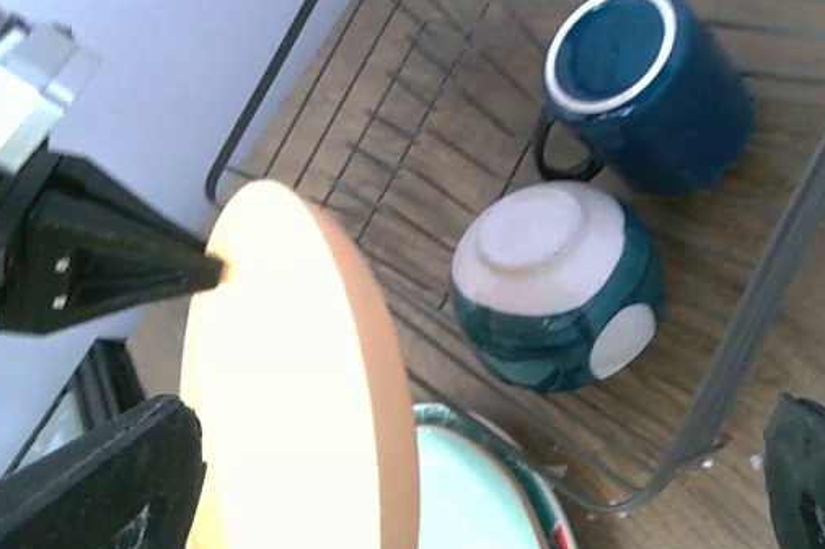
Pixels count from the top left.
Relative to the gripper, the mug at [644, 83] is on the right.
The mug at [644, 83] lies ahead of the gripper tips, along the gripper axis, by 21 centimetres.
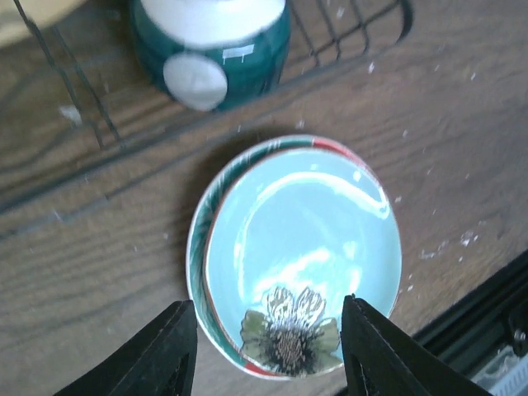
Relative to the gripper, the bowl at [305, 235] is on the right.
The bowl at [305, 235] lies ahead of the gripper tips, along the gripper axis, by 18 centimetres.
